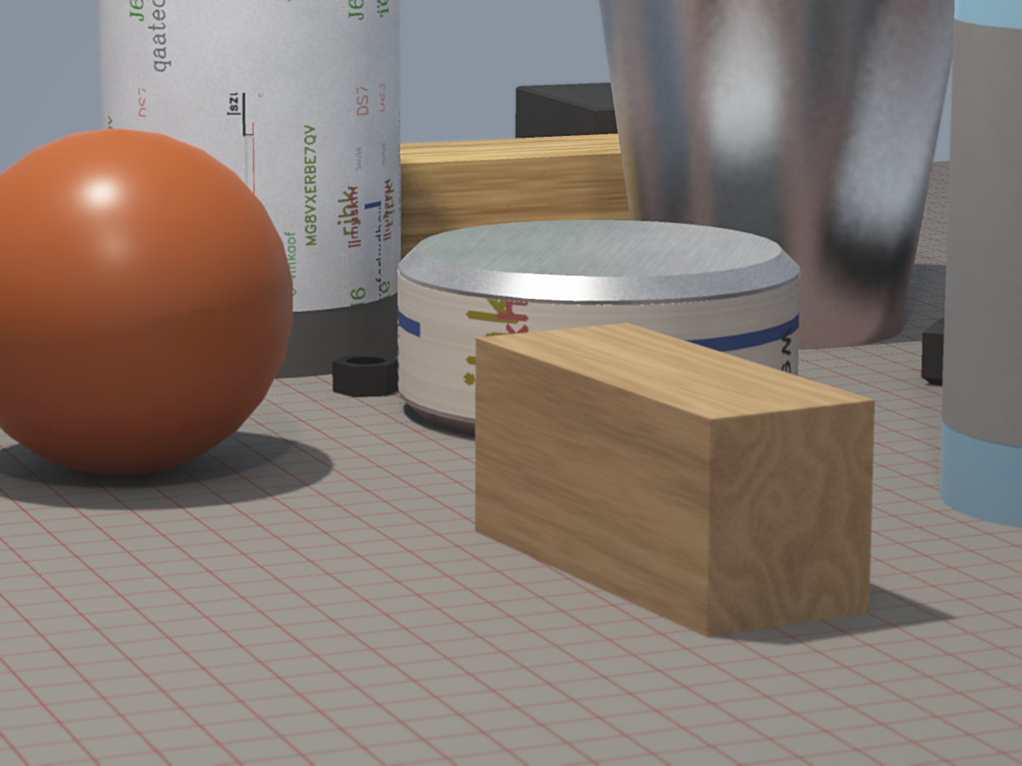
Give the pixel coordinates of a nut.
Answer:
[364, 375]

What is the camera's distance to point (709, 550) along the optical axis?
0.51 m

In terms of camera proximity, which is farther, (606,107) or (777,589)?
(606,107)

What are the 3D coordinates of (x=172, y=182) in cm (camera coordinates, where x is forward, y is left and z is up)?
(59.4, 6.3, 3.7)

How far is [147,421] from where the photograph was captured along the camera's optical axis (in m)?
0.59

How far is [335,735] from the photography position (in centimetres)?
45.9

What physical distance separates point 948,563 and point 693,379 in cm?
6.0

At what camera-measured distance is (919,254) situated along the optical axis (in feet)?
2.91

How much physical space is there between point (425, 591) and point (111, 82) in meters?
0.22

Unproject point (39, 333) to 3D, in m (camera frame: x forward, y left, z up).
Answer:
(0.586, 0.086, 0.009)

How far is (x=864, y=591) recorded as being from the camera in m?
0.52

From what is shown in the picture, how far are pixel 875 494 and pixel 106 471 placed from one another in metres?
0.15

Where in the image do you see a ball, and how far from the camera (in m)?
[134, 301], 0.584 m

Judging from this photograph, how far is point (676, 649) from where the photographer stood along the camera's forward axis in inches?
19.78

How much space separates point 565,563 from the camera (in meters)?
0.55

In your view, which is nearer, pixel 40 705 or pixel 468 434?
pixel 40 705

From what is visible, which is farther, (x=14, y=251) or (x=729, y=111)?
(x=729, y=111)

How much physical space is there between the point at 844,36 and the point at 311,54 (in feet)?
0.40

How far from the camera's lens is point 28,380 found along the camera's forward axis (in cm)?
59.0
